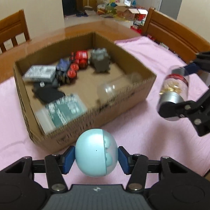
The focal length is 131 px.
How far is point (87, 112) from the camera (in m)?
0.184
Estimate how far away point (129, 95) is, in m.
0.218
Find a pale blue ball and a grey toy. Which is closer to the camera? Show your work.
Pale blue ball: at (96, 152), depth ≈ 13.4 cm
Grey toy: at (100, 60), depth ≈ 28.0 cm
Depths: 13.4 < 28.0
Answer: pale blue ball
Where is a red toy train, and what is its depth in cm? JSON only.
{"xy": [80, 57], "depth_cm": 30.3}
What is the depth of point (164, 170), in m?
0.074
